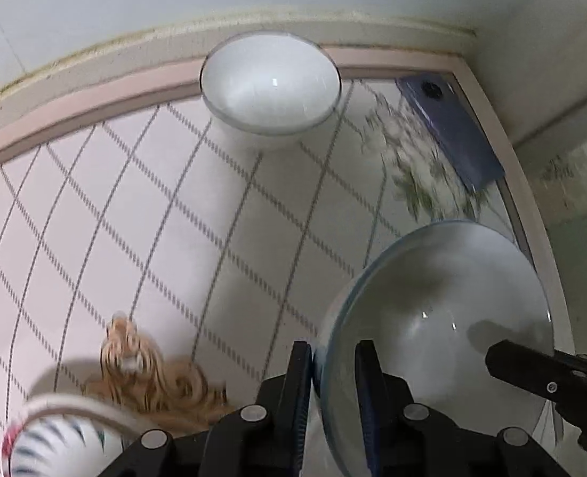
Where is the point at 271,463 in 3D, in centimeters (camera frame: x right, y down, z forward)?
(-0.6, 4.8, 5.9)

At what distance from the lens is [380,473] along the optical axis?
0.189ft

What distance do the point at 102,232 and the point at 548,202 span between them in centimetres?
60.6

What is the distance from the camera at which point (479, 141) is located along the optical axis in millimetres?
327

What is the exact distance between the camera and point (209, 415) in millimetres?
223

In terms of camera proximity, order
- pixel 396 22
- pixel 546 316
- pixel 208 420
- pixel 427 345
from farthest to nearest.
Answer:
1. pixel 396 22
2. pixel 208 420
3. pixel 427 345
4. pixel 546 316

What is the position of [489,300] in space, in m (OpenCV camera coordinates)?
(0.094, 0.029, 0.135)

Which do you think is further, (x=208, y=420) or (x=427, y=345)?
(x=208, y=420)

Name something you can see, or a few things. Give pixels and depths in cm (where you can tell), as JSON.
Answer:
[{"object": "blue phone", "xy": [451, 132], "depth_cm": 32.0}, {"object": "pink tile-patterned cloth", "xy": [115, 222], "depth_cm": 24.6}, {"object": "striped bowl", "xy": [62, 452]}, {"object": "smaller white bowl", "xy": [270, 84], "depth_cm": 28.9}]

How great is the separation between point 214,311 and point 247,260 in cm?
4.8

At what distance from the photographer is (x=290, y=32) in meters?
0.29

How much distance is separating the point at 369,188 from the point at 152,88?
0.23 m

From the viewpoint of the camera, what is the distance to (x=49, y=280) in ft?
0.74

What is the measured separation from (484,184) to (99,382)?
422mm

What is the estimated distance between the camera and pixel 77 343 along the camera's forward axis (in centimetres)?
21.7

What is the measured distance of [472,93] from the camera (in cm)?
35.2

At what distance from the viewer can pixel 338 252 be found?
27.0 cm

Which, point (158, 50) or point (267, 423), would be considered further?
point (158, 50)
